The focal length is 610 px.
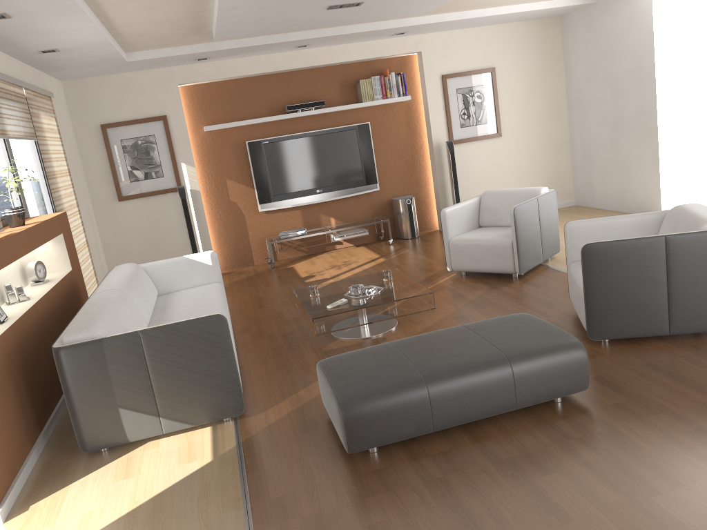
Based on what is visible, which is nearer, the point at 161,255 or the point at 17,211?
the point at 17,211

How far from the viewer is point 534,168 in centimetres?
832

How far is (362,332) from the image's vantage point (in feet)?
15.2

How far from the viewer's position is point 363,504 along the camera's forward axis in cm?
256

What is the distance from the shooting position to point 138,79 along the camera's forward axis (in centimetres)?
696

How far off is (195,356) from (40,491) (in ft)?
3.25

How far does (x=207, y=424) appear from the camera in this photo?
3.53m

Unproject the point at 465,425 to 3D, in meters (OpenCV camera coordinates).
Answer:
(0.56, 0.80, 3.07)

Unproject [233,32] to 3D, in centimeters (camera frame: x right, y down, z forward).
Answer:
(-108, -209, 552)

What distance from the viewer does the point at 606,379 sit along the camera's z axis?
10.9 feet

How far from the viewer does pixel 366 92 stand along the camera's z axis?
25.1 feet

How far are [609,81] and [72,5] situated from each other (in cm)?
602

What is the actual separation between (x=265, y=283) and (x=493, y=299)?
9.19ft

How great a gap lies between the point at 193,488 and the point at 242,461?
0.90 ft

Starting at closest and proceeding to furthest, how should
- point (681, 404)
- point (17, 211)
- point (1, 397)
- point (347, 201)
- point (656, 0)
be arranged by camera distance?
point (681, 404), point (1, 397), point (17, 211), point (656, 0), point (347, 201)

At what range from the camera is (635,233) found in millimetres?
4193

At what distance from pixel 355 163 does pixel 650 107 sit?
3.47 meters

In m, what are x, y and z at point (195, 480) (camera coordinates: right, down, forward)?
(-0.76, 1.04, 2.95)

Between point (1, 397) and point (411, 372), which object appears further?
point (1, 397)

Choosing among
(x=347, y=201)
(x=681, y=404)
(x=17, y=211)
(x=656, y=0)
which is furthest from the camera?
(x=347, y=201)

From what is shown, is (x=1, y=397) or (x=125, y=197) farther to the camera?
(x=125, y=197)

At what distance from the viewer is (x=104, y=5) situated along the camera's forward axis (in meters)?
4.21

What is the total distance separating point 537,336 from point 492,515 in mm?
1071
